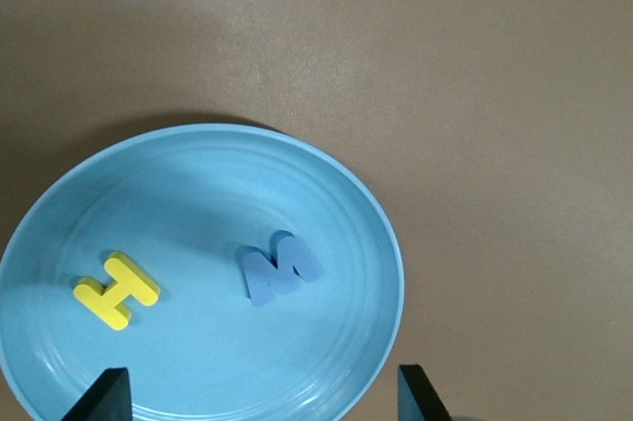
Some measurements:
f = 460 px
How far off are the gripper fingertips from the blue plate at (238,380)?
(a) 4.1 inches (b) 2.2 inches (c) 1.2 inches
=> (a)
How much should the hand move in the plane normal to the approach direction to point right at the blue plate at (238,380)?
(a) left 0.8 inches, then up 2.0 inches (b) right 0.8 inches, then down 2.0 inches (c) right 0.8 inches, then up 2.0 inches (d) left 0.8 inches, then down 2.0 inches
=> (d)
